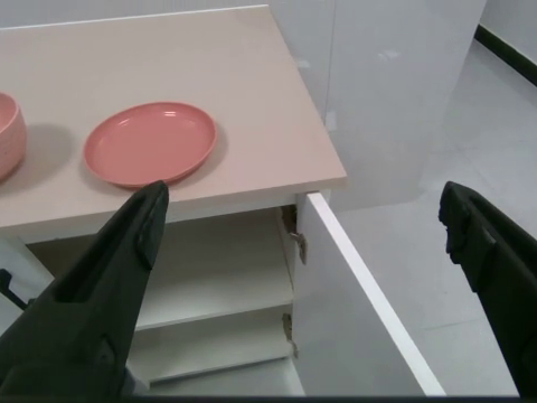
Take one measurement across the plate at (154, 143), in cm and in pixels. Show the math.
Actual size: about 16.8 cm
Edges: (84, 155), (217, 134)
Size in the image = sqrt((217 - 84)^2 + (155 - 134)^2) = 135 px
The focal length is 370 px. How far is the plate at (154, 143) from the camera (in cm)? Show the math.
Distance = focal length * actual size / size in the image = 370 * 16.8 / 135 = 46.0 cm
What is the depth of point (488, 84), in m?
1.80
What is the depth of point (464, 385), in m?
1.00
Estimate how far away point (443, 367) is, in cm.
103.2
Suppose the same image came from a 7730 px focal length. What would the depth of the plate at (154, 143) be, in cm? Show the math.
Distance = focal length * actual size / size in the image = 7730 * 16.8 / 135 = 962.0 cm
